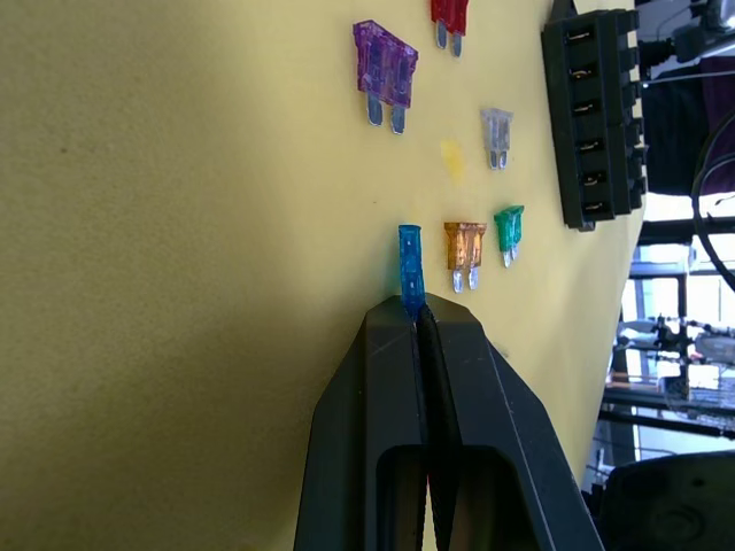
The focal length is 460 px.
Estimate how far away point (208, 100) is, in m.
0.065
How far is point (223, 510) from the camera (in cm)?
6.7
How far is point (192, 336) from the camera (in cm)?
6.4
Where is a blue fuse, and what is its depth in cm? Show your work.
Position in the image: (410, 262)
Edge pixels: (408, 224), (414, 319)
Span in pixels = √((414 − 408)² + (319 − 224)²) = 95 px
Physical span ≈ 2.1 cm
Depth = focal length × physical span ÷ span in pixels = 460 × 2.1 ÷ 95 = 10.2 cm
